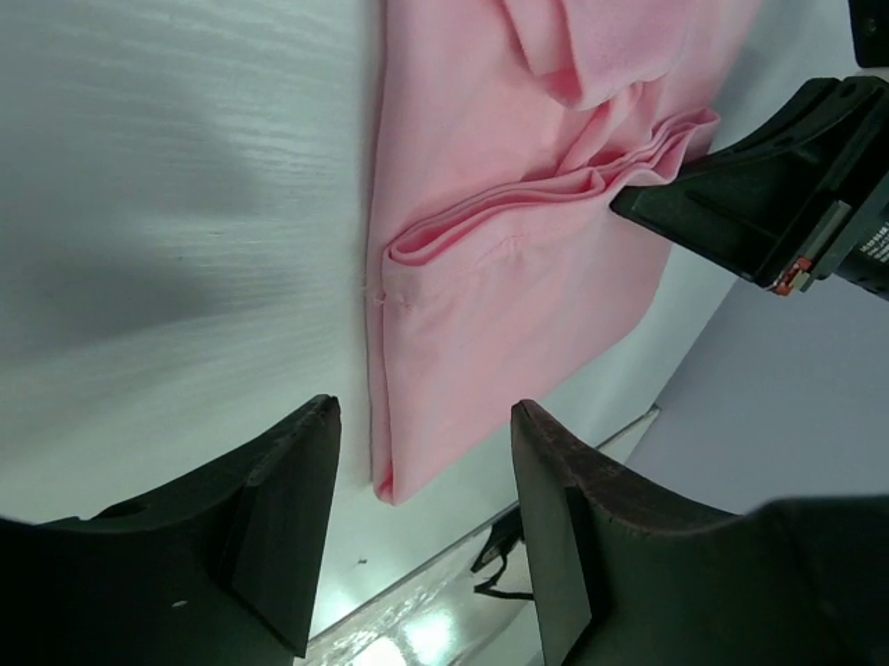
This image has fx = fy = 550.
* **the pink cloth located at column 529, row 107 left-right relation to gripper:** right
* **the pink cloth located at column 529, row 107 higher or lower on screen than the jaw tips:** higher
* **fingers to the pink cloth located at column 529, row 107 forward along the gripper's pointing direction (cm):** 9
